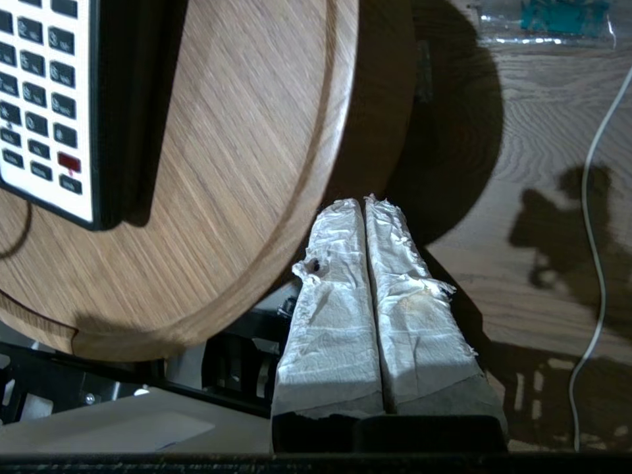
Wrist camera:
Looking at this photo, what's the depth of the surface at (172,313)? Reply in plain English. Close to 26.6 cm.
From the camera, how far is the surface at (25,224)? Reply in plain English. 30.3 cm.
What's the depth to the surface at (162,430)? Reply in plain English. 36.4 cm or so.
